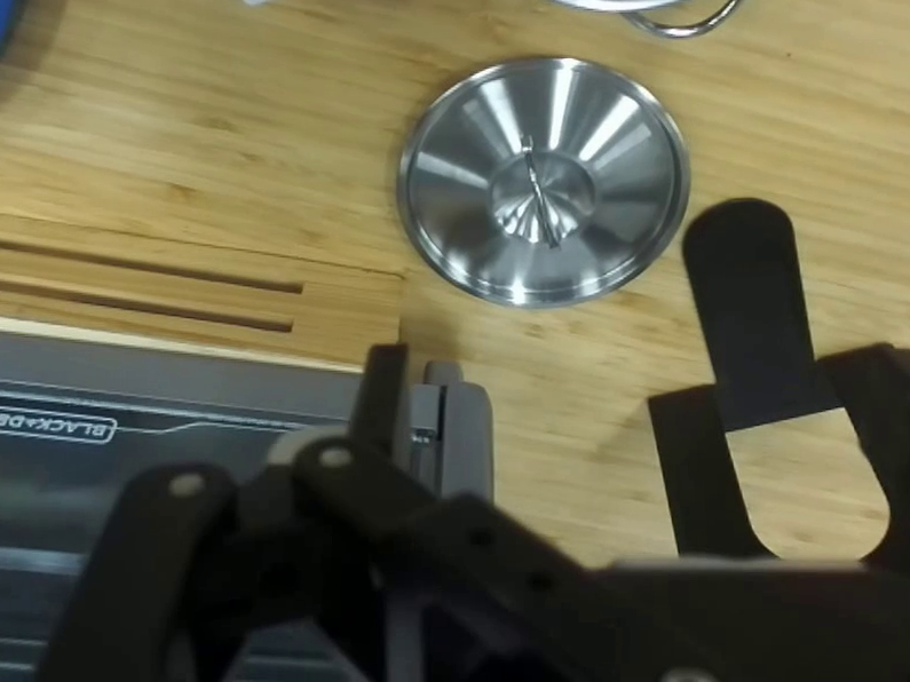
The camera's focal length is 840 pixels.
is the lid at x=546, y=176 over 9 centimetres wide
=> yes
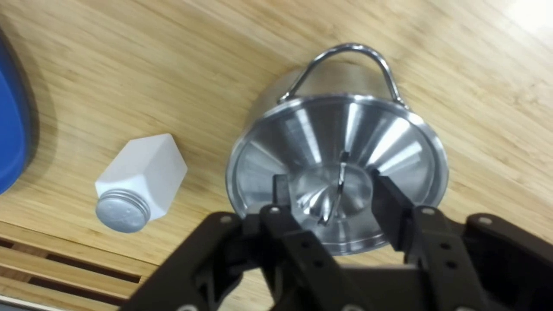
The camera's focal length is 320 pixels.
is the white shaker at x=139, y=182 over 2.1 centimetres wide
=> yes
